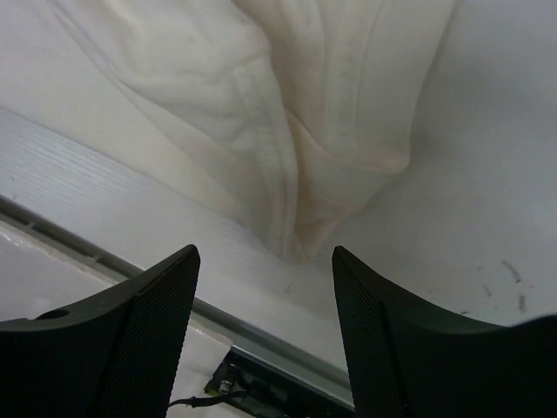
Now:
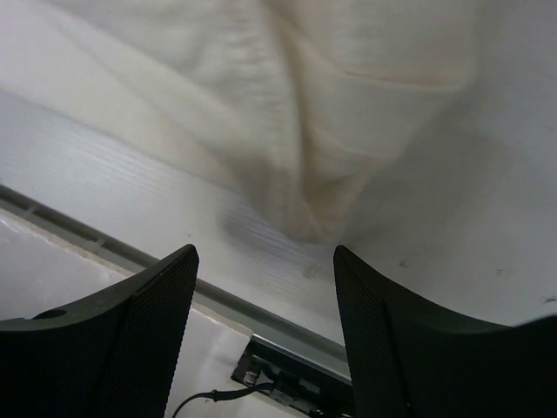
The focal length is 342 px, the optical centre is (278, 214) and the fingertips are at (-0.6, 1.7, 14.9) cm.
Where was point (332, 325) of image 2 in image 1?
[306, 337]
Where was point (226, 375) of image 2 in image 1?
[200, 386]
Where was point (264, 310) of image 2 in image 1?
[244, 323]
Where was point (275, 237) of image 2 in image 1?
[261, 259]
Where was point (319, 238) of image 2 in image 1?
[302, 261]
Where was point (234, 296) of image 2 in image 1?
[218, 309]
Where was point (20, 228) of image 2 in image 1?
[22, 242]
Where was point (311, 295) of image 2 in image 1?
[289, 309]
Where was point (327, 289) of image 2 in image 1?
[303, 305]
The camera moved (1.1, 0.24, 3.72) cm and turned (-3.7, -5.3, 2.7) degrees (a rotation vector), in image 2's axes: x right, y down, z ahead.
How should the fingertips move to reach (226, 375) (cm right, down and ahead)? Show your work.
In image 1: (200, 386)
Lens distortion: small
With the camera's turn undone = (200, 386) rotated by (3.7, 5.3, -2.7) degrees = (242, 359)
Disparity in x = 242 − 226 = 16 px
Pixels from centre = 242 − 278 = -36 px
Depth = (focal length × move right − pixels from centre × move ahead) ÷ disparity = (342 × 1.1 − (-36) × 3.72) ÷ 16 = (376.2 − (-133.92)) ÷ 16 = 510.12 ÷ 16 = 31.9 cm
Right of the camera ≈ -4.9 cm
Down from the camera ≈ 15.2 cm
Offset = (right, down, depth) − fingertips = (-4.9, 15.2, 31.9) − (-0.6, 1.7, 14.9) = (-4.3, 13.5, 17.0) cm
Is that point where the fingertips would close? no
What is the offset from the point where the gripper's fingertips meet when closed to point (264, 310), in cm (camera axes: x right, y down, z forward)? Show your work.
In image 1: (244, 323)
Lens distortion: small
With the camera's turn undone = (244, 323) rotated by (3.7, 5.3, -2.7) degrees = (281, 299)
Disparity in x = 281 − 264 = 17 px
Pixels from centre = 281 − 278 = 3 px
Depth = (focal length × move right − pixels from centre × move ahead) ÷ disparity = (342 × 1.1 − 3 × 3.72) ÷ 17 = (376.2 − 11.16) ÷ 17 = 365.04 ÷ 17 = 21.5 cm
Right of the camera = (x − centre x) × depth ÷ focal length = (264 − 278) × 21.5 ÷ 342 = -0.9 cm
Down from the camera = (y − centre y) × depth ÷ focal length = (310 − 214) × 21.5 ÷ 342 = 6.0 cm
Offset = (right, down, depth) − fingertips = (-0.9, 6.0, 21.5) − (-0.6, 1.7, 14.9) = (-0.3, 4.3, 6.6) cm
Is that point where the fingertips would close? no
